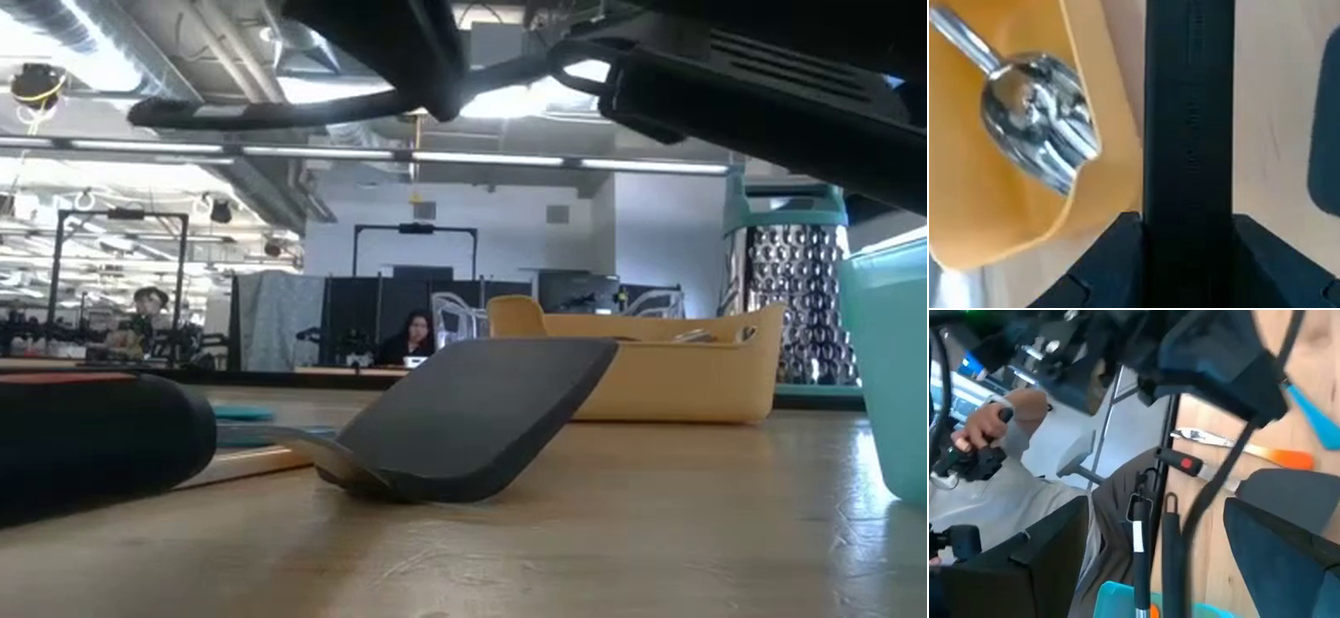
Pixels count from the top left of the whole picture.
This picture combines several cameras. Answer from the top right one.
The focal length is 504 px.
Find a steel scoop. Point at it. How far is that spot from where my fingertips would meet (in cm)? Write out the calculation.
Where the fingertips would meet: at (1182, 236), depth ≈ 11.0 cm
Steel scoop: at (1036, 112), depth ≈ 31.8 cm
Forward = object depth - fingertip depth = 31.8 - 11.0 = 20.8 cm
Right of the fingertips ≈ -7.2 cm
Down from the fingertips ≈ -4.2 cm
Distance = √(forward² + right² + down²) = √(20.8² + (-7.2)² + (-4.2)²) = 22.4 cm
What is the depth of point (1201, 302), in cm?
9.0
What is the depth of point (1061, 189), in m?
0.324
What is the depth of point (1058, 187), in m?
0.325
